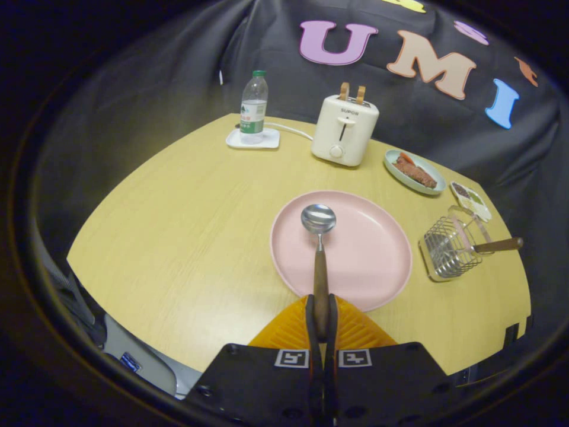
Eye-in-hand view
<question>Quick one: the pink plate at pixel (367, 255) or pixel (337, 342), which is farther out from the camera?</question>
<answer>I'd go with the pink plate at pixel (367, 255).</answer>
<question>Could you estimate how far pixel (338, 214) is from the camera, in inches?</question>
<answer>Pixel (338, 214) sits about 12 in away.</answer>
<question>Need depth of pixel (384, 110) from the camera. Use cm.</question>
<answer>I'd estimate 57 cm.</answer>
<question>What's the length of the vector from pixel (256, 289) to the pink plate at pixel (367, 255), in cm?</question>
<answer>About 16 cm apart.</answer>
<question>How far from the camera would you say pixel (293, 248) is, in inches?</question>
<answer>Estimated at 10 in.</answer>
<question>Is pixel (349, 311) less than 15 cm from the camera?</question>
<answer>yep</answer>
